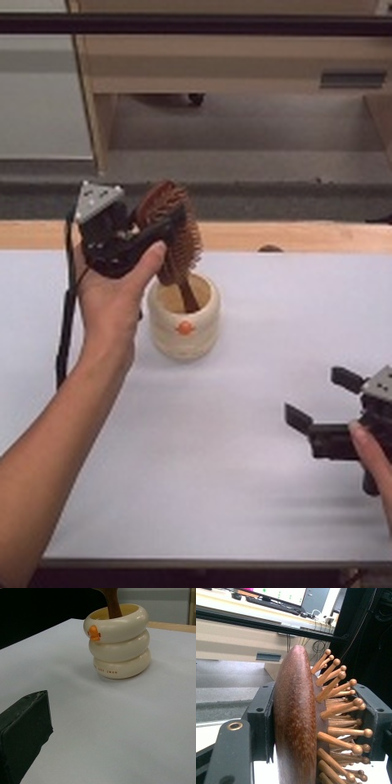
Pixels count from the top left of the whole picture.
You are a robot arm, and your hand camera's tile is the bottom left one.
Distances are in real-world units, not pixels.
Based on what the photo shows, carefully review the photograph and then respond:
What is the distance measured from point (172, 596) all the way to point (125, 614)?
51.36 inches

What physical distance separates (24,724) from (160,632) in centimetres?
41.3

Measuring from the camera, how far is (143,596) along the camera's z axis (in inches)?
59.86

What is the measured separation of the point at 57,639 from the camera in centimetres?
52.8

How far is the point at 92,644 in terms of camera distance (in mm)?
277

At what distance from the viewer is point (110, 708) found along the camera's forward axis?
247mm

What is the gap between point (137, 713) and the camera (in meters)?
0.228

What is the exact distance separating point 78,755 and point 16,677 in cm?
25.4

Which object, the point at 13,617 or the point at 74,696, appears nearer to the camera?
the point at 74,696

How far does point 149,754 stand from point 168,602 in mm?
1500

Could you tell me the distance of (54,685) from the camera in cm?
32.8

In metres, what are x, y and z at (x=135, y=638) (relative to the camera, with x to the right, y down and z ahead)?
(0.057, -0.071, 0.260)

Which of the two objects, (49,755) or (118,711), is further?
(118,711)

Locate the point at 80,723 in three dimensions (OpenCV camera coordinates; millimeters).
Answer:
(-22, 50, 237)

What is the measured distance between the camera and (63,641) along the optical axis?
50.2 cm

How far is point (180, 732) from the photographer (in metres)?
0.189

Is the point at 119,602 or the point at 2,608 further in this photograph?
the point at 119,602
